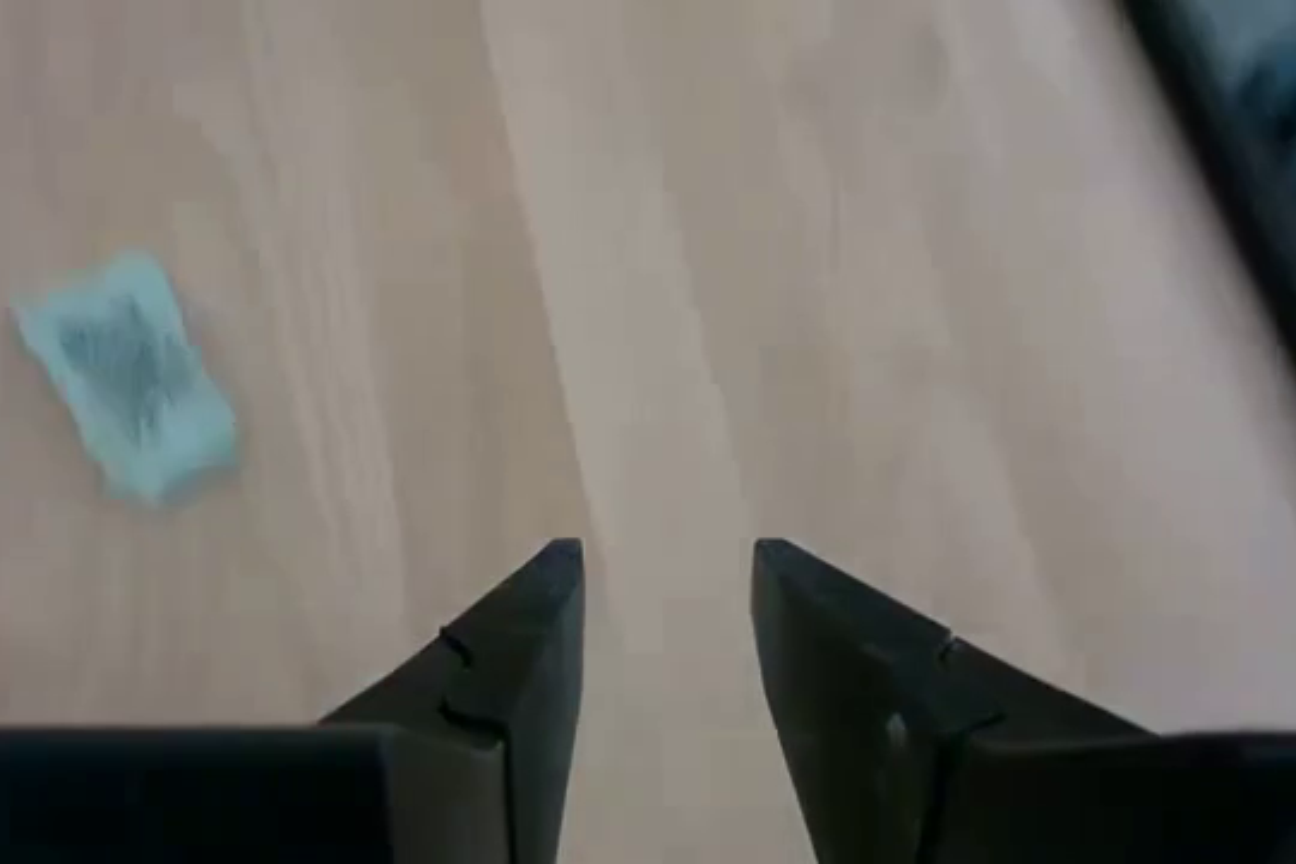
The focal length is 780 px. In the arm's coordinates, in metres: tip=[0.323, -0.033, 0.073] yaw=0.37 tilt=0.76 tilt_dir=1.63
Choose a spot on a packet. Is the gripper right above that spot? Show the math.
Packet: at (126, 380)
Going straight down, the gripper lands at: (537, 633)
Gap right in the picture ≈ -0.097 m
Gap up in the picture ≈ 0.052 m
Picture right, in the arm's axes = (cos(yaw), sin(yaw)) = (cos(0.37), sin(0.37)) = (0.932, 0.362)
Picture up, in the arm's axes = (-sin(yaw), cos(yaw)) = (-0.362, 0.932)
Move = gap right × picture right + gap up × picture up = -0.097 × (0.932, 0.362) + 0.052 × (-0.362, 0.932) = (-0.109, 0.013) m
Goal = tip + move = (0.323, -0.033) + (-0.109, 0.013) = (0.214, -0.020) m
Length of the move = √((-0.109)² + 0.013²) = 0.110 m
Lined up (within 0.02 m)? 0.110 ≥ 0.02, so no
